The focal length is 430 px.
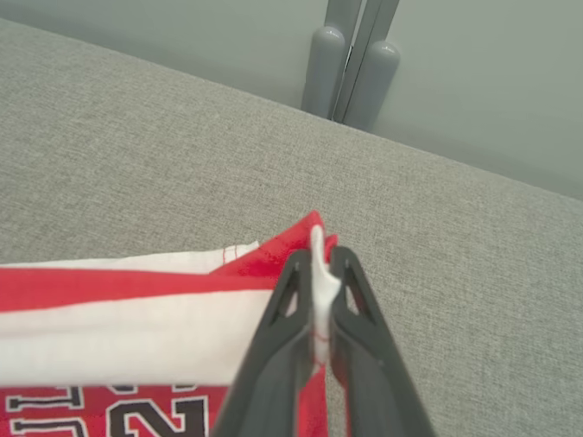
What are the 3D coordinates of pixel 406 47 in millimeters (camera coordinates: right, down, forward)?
(135, -200, 495)

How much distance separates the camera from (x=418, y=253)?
223 mm

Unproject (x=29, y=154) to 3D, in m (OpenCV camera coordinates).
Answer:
(-0.134, -0.033, 0.220)

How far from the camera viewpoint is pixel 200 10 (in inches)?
20.88

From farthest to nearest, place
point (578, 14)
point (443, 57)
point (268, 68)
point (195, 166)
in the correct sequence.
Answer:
point (268, 68) → point (443, 57) → point (578, 14) → point (195, 166)

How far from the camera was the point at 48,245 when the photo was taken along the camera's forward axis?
19.4cm

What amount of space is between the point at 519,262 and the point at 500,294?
1.08 inches

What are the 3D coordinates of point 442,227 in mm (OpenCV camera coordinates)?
(85, 5, 236)

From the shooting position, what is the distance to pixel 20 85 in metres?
0.247

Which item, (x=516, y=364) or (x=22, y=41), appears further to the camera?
(x=22, y=41)

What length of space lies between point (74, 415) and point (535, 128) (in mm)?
571

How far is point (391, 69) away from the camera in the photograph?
520 millimetres

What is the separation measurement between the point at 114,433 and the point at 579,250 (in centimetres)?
25.8

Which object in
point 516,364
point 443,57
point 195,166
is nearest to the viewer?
point 516,364

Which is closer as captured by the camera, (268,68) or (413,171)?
(413,171)

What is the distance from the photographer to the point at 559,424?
186 millimetres

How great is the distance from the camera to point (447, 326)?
203 mm

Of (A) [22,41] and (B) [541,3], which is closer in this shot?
(A) [22,41]

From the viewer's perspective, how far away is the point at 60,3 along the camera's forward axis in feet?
1.898

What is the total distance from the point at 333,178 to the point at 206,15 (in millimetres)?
391

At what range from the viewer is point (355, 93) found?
57.1cm

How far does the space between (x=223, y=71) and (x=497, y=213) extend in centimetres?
46.0

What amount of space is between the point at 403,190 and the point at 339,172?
0.039 meters
